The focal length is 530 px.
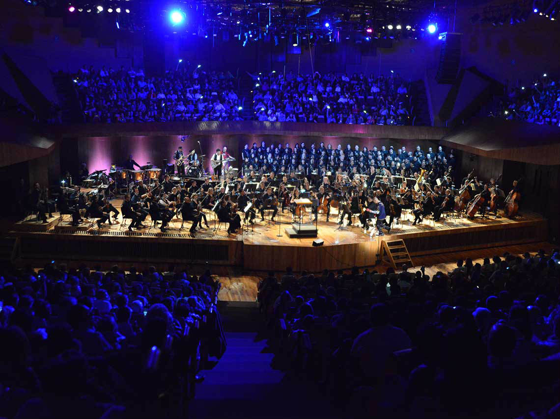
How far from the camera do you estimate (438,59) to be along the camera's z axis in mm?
23953

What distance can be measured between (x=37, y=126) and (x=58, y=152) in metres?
2.28

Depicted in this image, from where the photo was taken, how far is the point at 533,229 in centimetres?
1653

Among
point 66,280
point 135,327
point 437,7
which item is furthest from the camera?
point 437,7

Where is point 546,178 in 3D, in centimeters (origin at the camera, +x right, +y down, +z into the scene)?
(855, -100, 1711)

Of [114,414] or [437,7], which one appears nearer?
[114,414]

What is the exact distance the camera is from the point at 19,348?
3.00 meters

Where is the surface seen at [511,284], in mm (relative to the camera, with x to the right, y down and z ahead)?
(3340, 1083, 7707)

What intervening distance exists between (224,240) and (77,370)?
444 inches

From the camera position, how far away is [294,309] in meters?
6.83

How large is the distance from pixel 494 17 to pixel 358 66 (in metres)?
8.16

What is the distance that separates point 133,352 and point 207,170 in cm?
2099

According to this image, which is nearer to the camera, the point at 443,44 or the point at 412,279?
the point at 412,279

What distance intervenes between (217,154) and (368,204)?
8262 millimetres

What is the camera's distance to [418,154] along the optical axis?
70.8 ft

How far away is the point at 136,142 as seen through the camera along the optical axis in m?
22.7

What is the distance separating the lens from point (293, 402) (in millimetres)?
3832

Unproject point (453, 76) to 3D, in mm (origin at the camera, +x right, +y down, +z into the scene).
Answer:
(7484, -5743, 23047)

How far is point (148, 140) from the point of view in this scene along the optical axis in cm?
2298

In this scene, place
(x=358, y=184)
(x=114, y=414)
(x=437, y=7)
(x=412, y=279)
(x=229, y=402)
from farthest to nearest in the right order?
1. (x=437, y=7)
2. (x=358, y=184)
3. (x=412, y=279)
4. (x=229, y=402)
5. (x=114, y=414)

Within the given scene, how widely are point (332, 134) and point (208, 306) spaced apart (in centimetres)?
1616

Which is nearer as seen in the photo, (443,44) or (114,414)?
(114,414)

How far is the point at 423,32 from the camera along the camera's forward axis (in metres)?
22.5
